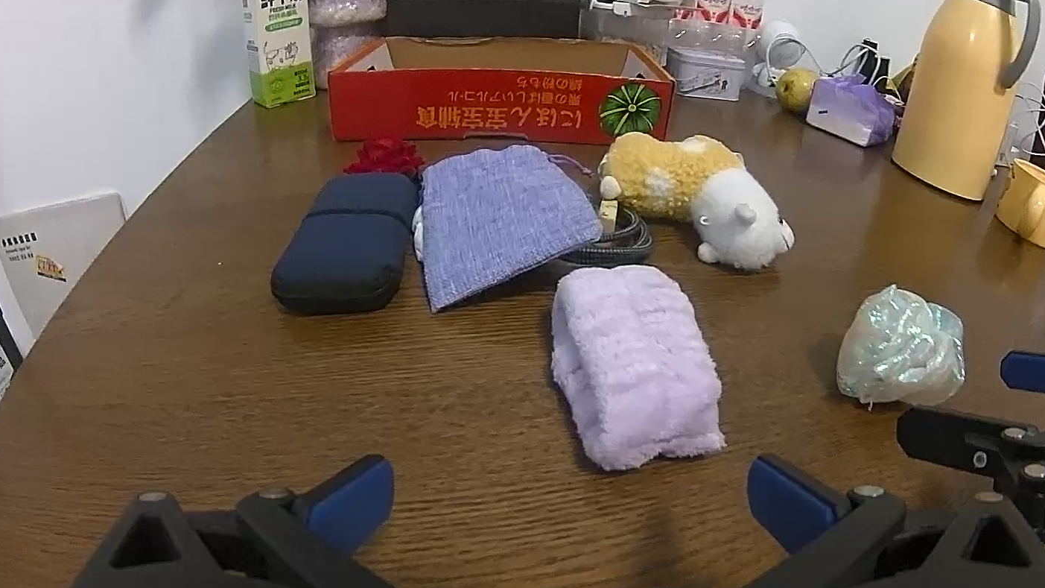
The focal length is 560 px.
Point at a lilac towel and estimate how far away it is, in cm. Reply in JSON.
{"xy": [635, 372], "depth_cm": 20.6}
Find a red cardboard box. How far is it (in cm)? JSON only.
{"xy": [540, 90], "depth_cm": 47.4}
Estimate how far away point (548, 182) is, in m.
0.32
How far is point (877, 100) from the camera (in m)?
0.66
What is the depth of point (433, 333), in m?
0.27
